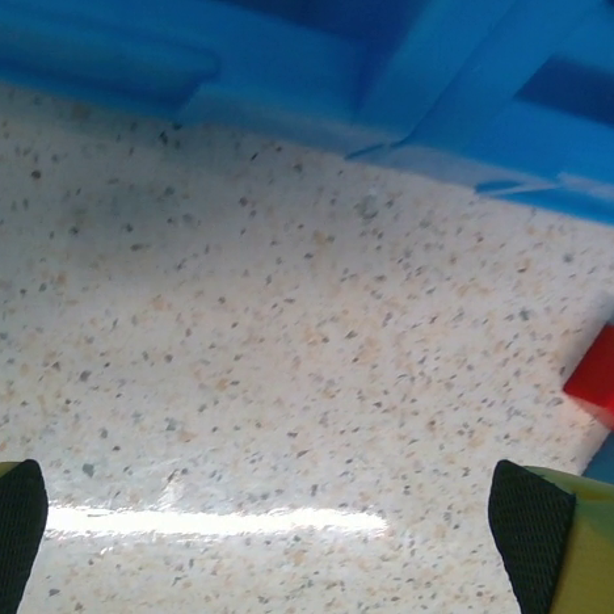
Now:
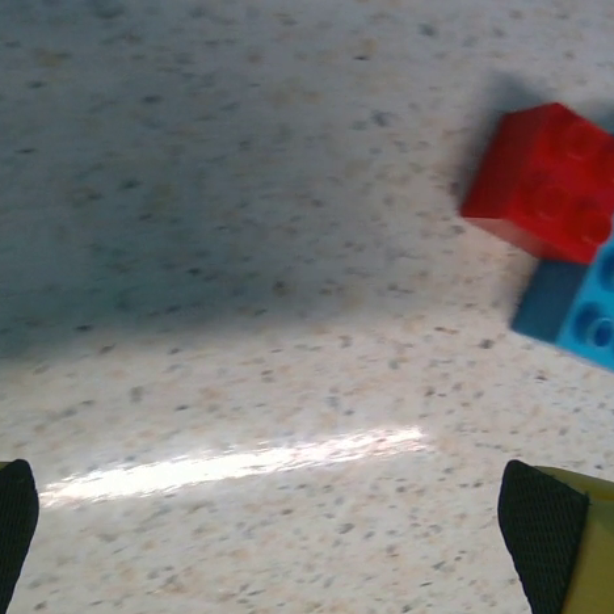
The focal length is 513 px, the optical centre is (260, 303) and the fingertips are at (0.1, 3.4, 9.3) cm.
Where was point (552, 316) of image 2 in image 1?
out of view
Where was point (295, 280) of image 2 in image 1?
[443, 421]
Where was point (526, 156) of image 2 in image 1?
out of view
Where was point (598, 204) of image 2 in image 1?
out of view
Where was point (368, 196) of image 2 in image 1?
[504, 367]
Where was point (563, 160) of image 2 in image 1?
out of view
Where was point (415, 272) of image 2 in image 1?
[523, 427]
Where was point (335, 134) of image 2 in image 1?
[493, 321]
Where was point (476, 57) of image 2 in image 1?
[595, 281]
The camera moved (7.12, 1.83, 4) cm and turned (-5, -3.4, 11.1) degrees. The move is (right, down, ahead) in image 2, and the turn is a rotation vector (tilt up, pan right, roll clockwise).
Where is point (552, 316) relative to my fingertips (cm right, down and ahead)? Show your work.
Match in image 1: out of view, so can't triangulate
Depth ≈ 14.3 cm
Right of the camera = (x − centre x) × depth / focal length = (552 − 260) × 14.3 / 513 = 8.1 cm
Down from the camera = (y − centre y) × depth / focal length = (316 − 303) × 14.3 / 513 = 0.4 cm
From the fingertips = (right, down, depth) − fingertips = (8.1, 0.4, 14.3) − (0.1, 3.4, 9.3) = (8.0, -3.0, 5.0) cm
Between the fingers? no
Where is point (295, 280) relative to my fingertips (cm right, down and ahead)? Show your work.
Match in image 1: (443, 421)
Lens distortion: small
Corrected for the turn = (443, 421) rotated by (5, 3.4, -11.1) degrees = (491, 337)
Parallax in x = 491 − 295 = 196 px
Pixels from centre = 491 − 260 = 231 px
Depth = (focal length × move right − pixels from centre × move ahead) / parallax = (513 × 7.12 − 231 × 4) / 196 = (3652.56 − 924) / 196 = 2728.56 / 196 = 13.9 cm
Right of the camera = (x − centre x) × depth / focal length = (295 − 260) × 13.9 / 513 = 0.9 cm
Down from the camera = (y − centre y) × depth / focal length = (280 − 303) × 13.9 / 513 = -0.6 cm
From the fingertips = (right, down, depth) − fingertips = (0.9, -0.6, 13.9) − (0.1, 3.4, 9.3) = (0.8, -4.0, 4.6) cm
Between the fingers? no
